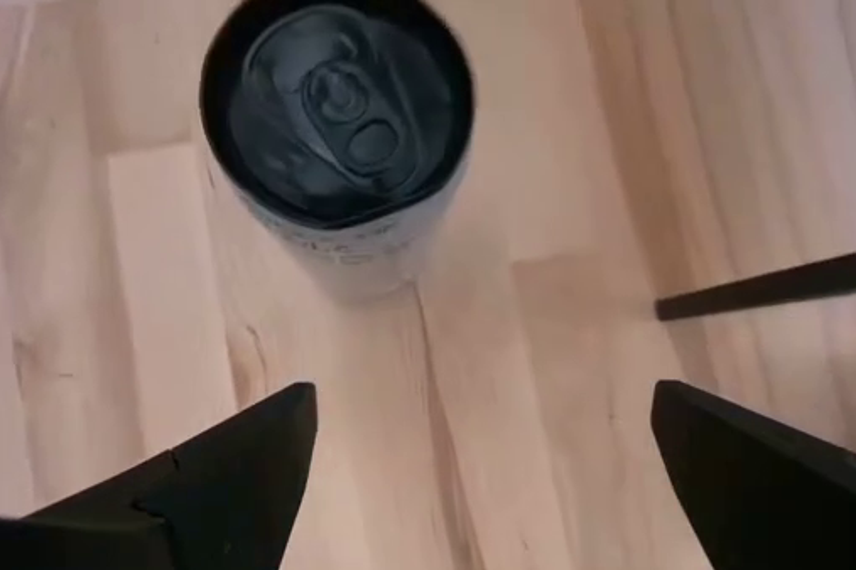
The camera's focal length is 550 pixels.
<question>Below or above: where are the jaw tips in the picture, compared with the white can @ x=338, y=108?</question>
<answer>In the picture, the jaw tips are below the white can @ x=338, y=108.</answer>
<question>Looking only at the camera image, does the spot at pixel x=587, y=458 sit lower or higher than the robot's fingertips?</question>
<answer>In the camera image, the spot at pixel x=587, y=458 appears lower than the robot's fingertips.</answer>
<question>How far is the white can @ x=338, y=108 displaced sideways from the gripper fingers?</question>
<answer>The lateral move that lines the hand up with the white can @ x=338, y=108 is 3.1 centimetres to the left.</answer>
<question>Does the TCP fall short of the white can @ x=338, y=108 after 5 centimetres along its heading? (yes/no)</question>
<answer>no</answer>
